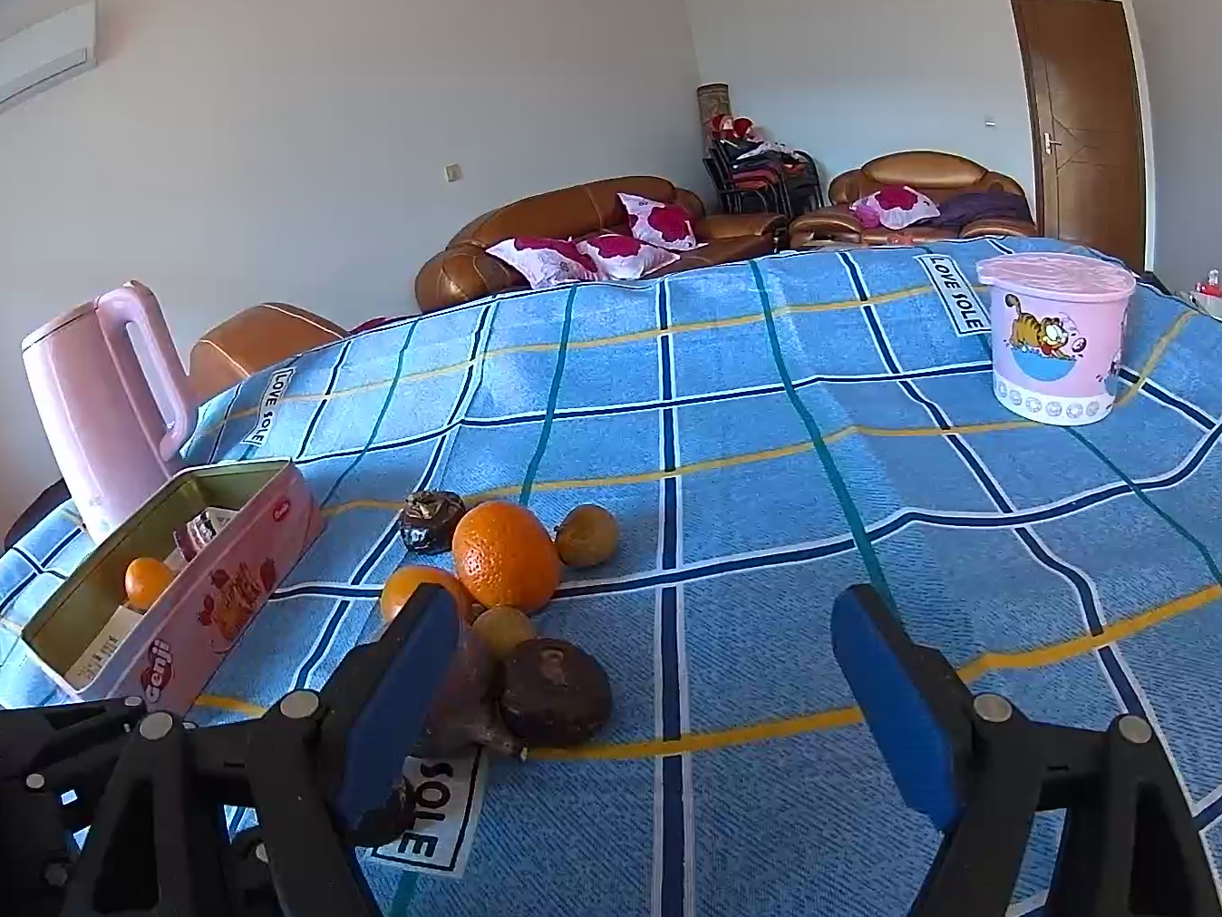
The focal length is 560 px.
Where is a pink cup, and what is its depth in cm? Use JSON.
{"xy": [1055, 307], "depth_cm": 23.0}
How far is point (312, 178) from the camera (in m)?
1.987
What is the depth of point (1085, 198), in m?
2.725
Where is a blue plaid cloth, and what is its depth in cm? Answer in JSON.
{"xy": [733, 835], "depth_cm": 12.1}
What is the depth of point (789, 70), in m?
3.511
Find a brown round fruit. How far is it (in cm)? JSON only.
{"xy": [587, 536], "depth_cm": 23.0}
